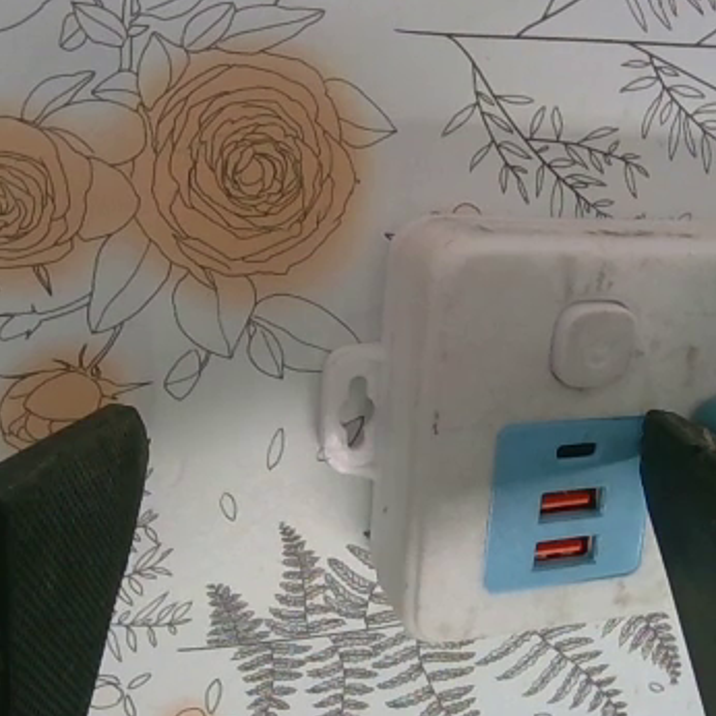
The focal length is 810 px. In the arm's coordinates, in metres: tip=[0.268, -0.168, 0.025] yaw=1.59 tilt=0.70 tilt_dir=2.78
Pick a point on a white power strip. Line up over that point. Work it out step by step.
White power strip: at (685, 311)
Going straight down, the gripper lands at: (387, 424)
Offset right in the picture ≈ 0.052 m
Offset up in the picture ≈ 0.021 m
Picture right, in the arm's axes = (cos(yaw), sin(yaw)) = (cos(1.59), sin(1.59)) = (-0.019, 1.000)
Picture up, in the arm's axes = (-sin(yaw), cos(yaw)) = (-1.000, -0.019)
Move = offset right × picture right + offset up × picture up = 0.052 × (-0.019, 1.000) + 0.021 × (-1.000, -0.019) = (-0.022, 0.052) m
Target = tip + move = (0.268, -0.168) + (-0.022, 0.052) = (0.246, -0.116) m
Length of the move = √((-0.022)² + 0.052²) = 0.056 m
Lined up already (within 0.02 m)? 0.056 ≥ 0.02, so no
